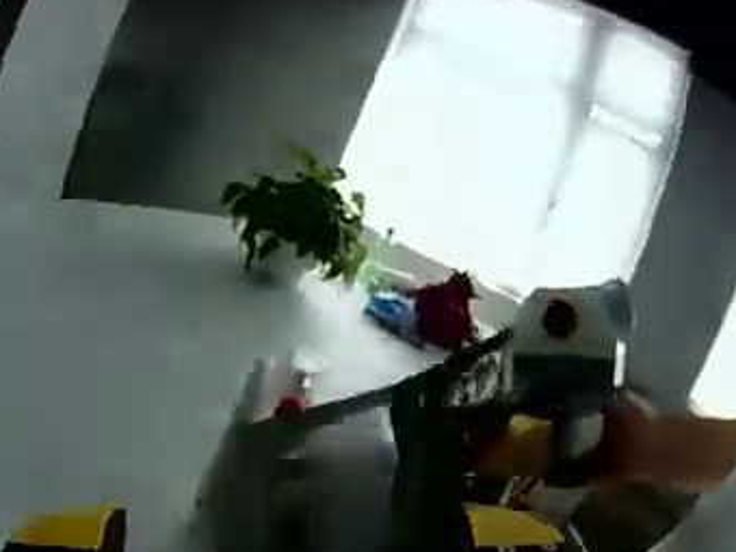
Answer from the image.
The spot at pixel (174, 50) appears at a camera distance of 297.5 cm.
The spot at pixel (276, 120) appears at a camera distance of 281.2 cm.
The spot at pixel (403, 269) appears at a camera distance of 260.9 cm.
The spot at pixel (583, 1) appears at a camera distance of 220.5 cm.
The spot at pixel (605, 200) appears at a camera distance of 230.0 cm.
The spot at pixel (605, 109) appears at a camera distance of 227.1 cm.
